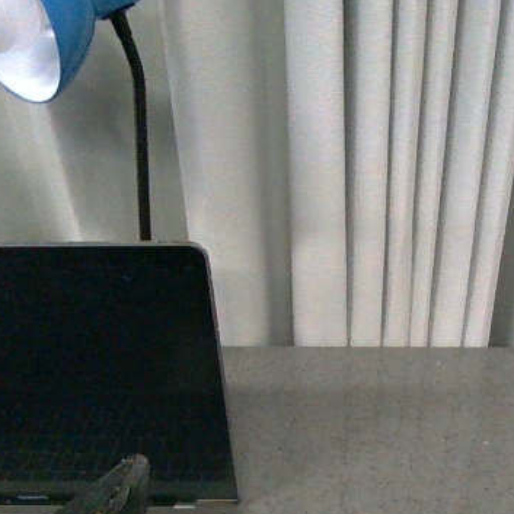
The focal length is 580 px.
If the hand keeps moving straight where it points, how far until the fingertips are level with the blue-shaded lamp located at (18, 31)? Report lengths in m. That'd be 0.323 metres.
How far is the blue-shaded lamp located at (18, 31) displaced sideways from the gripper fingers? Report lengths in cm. 20.1 centimetres left, roughly.
